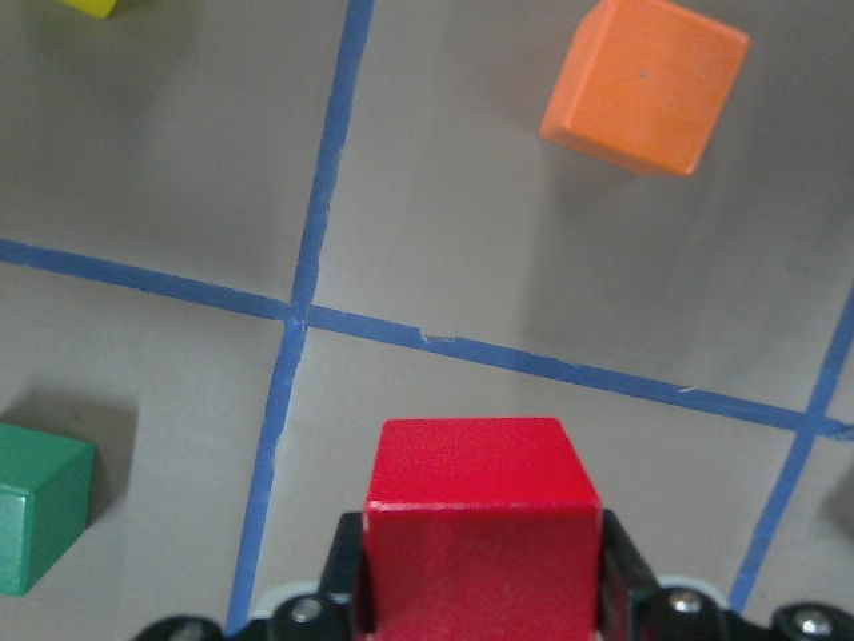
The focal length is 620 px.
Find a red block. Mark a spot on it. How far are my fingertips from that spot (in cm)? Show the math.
Where the fingertips would meet: at (475, 544), depth ≈ 16.0 cm
Red block: at (485, 508), depth ≈ 12.7 cm
Ahead = object depth - fingertip depth = 12.7 - 16.0 = -3.3 cm
Right of the fingertips ≈ 0.0 cm
Down from the fingertips ≈ -1.9 cm
Straight-line distance = √(ahead² + right² + down²) = √((-3.3)² + 0.0² + (-1.9)²) = 3.8 cm
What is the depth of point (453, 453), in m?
0.149
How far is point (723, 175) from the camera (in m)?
0.264
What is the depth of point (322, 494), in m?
0.298
